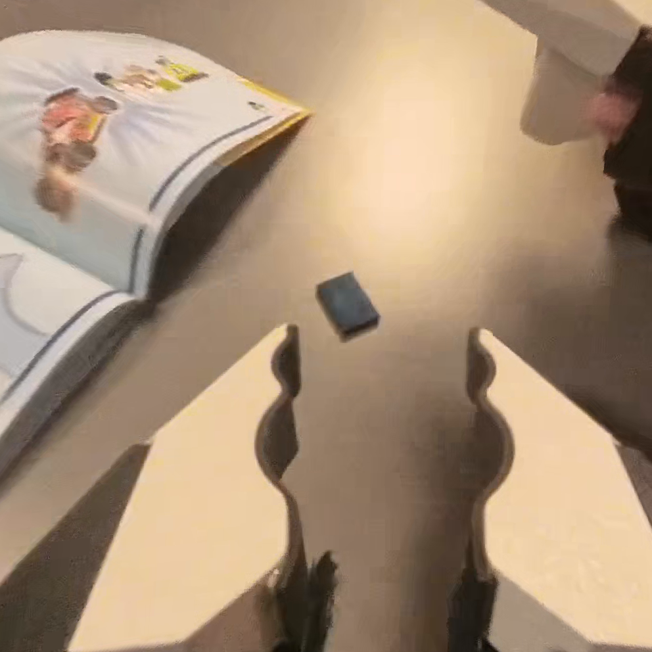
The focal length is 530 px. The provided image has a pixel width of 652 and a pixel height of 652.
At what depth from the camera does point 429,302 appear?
216mm

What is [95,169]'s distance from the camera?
0.699 ft

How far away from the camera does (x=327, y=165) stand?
0.254 meters

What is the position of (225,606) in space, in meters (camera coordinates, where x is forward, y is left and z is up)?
(0.065, 0.012, -0.036)

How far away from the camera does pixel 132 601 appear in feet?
0.220

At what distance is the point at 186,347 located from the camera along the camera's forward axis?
207 mm

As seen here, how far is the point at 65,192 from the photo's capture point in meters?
0.215

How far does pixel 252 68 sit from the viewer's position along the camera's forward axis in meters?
0.287

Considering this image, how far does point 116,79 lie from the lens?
0.796 ft

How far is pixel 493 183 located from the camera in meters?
0.247
